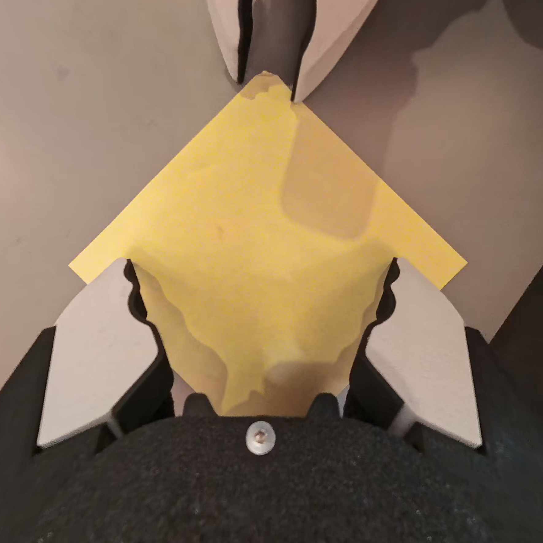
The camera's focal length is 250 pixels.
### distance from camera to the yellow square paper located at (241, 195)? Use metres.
Approximately 0.135 m

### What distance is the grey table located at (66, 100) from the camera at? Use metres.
Approximately 0.130 m

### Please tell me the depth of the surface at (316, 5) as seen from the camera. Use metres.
Approximately 0.096 m

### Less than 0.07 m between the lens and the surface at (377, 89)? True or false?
False

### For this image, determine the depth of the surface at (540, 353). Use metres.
Approximately 0.132 m

